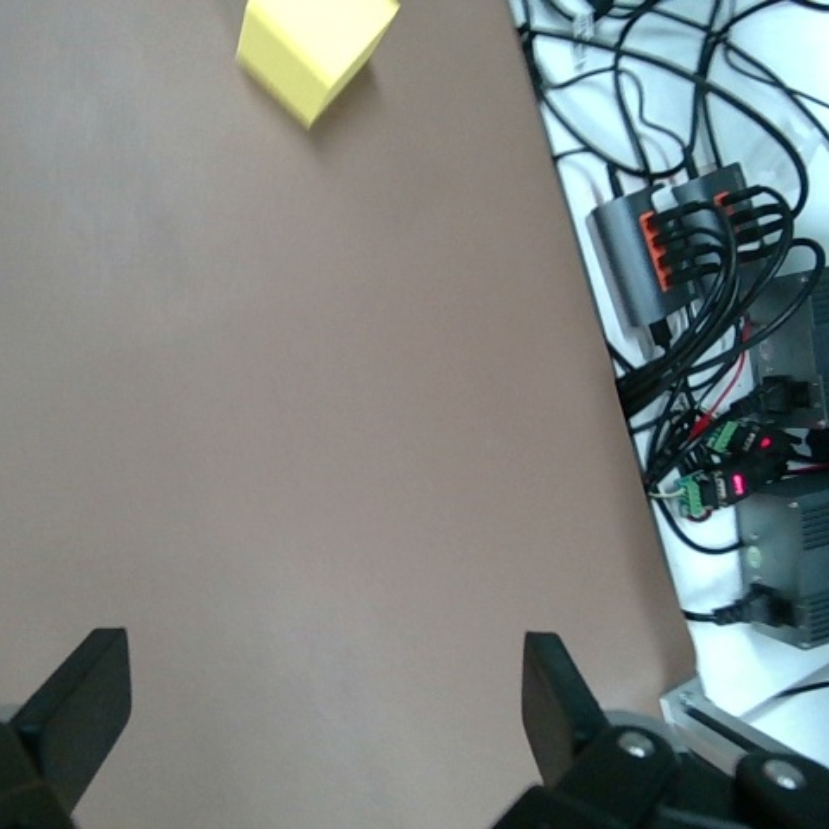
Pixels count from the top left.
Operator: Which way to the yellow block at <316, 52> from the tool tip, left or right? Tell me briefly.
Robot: My answer: left.
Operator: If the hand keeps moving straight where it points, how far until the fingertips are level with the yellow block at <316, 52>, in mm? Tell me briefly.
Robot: Roughly 225 millimetres ahead of the tips.
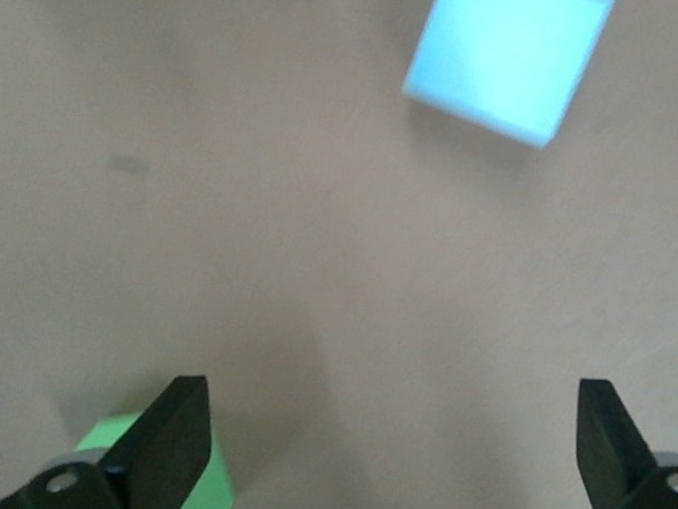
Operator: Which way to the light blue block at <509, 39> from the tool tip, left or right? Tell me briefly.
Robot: My answer: right.
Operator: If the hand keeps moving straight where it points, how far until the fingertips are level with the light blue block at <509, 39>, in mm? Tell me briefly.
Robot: Roughly 79 millimetres ahead of the tips.
